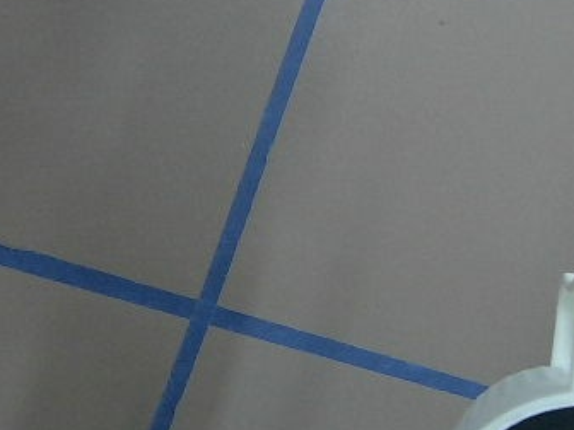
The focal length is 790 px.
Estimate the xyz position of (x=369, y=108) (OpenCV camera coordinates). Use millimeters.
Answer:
(44, -56, 416)

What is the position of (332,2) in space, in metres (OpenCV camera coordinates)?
(0.023, -0.110, 0.402)

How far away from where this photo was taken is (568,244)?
0.47m

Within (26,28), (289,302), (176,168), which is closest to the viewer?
(26,28)

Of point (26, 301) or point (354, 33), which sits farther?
point (354, 33)

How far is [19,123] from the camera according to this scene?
1.179 ft

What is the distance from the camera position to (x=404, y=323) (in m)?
0.44

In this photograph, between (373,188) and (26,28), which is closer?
(26,28)

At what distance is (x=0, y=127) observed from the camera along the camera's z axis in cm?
35.7

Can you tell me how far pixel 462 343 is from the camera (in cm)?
45.2

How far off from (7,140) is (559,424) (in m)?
0.26

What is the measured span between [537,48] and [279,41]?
0.524 feet

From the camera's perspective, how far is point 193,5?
379 millimetres

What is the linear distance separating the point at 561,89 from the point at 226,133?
20.7cm

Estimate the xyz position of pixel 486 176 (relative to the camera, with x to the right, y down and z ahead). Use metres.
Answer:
(0.113, -0.022, 0.446)

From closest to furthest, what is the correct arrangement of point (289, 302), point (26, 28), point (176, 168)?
point (26, 28)
point (176, 168)
point (289, 302)

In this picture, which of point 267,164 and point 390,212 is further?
point 390,212

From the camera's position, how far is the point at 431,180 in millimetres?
434

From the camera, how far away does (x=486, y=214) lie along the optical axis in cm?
44.9

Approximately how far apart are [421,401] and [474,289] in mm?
69

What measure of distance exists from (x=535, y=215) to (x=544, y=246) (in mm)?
20

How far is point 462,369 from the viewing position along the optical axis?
453 mm

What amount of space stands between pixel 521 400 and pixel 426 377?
0.883ft
